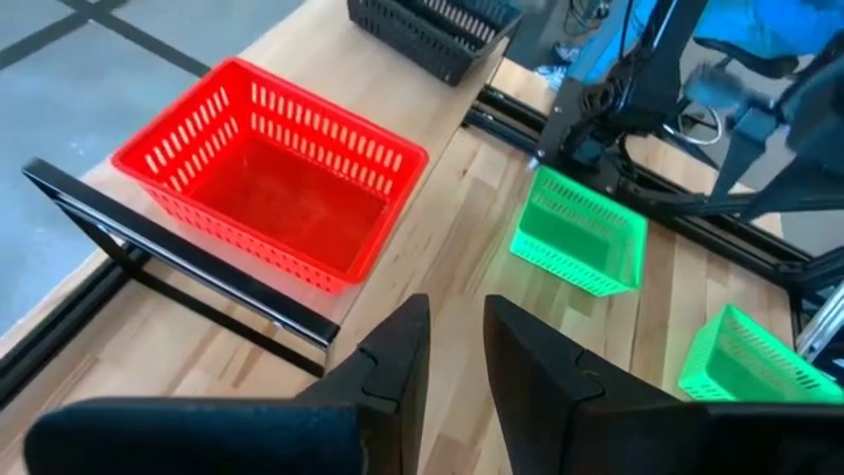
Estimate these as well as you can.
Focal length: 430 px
Q1. How much is the width of the green basket @ (582, 236)?
Options: 155 millimeters | 339 millimeters
A1. 155 millimeters

Q2. The green basket @ (582, 236) is how far from the camera?
Options: 1076 millimeters | 558 millimeters
A2. 558 millimeters

Q3. Looking at this photo, what's the depth of the black basket @ (435, 44)?
Options: 183 millimeters | 834 millimeters | 391 millimeters | 1779 millimeters
A3. 391 millimeters

